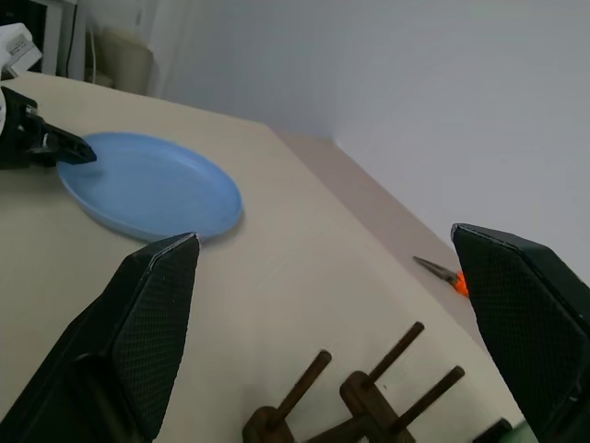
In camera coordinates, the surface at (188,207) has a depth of 15.9 inches.
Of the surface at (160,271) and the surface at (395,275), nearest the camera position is the surface at (160,271).
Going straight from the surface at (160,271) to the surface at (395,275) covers 17.7 inches.
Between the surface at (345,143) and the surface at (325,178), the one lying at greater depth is the surface at (345,143).
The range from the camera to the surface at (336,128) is 33.1 inches.
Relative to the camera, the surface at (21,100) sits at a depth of 11.7 inches.
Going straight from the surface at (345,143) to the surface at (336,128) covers 1.7 inches.
